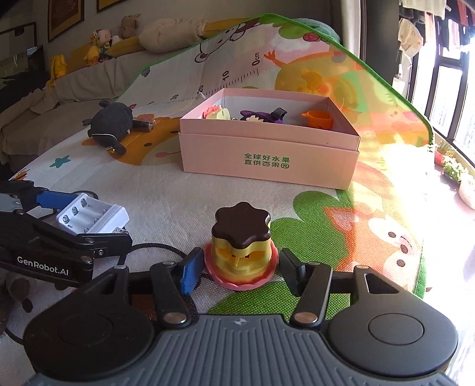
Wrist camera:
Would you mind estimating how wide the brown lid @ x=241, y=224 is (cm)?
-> 2.9 centimetres
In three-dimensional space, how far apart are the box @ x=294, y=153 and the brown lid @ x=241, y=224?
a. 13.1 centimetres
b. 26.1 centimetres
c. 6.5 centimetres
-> a. 13.1 centimetres
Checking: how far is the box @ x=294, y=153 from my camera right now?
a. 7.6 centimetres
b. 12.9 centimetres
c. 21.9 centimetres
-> c. 21.9 centimetres
